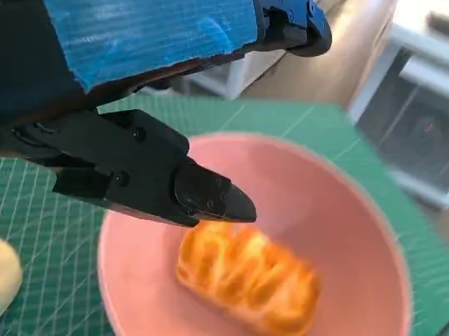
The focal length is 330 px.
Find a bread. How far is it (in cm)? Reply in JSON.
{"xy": [229, 263], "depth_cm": 22.7}
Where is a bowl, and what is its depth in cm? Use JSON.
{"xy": [313, 210], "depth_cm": 30.2}
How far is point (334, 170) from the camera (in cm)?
29.4
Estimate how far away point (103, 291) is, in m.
0.157
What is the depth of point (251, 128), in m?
0.460
